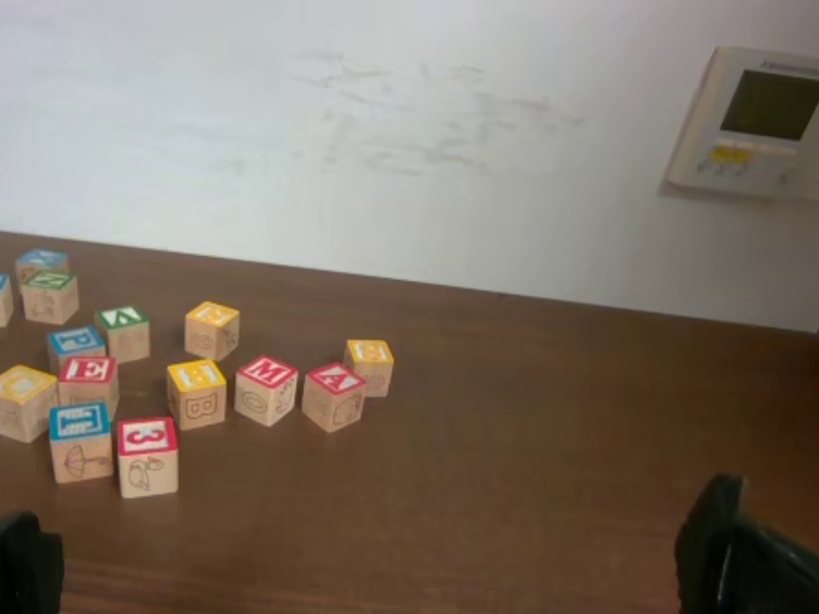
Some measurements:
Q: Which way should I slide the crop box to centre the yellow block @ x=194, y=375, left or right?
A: left
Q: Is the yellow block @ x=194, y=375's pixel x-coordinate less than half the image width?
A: yes
